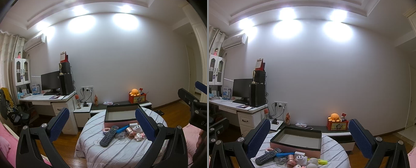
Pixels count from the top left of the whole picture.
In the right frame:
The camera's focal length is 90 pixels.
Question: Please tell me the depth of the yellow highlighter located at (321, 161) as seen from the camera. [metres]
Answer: Approximately 0.32 meters

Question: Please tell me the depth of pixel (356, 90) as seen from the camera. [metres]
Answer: Approximately 1.62 meters

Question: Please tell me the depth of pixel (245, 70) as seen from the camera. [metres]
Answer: Approximately 1.58 meters

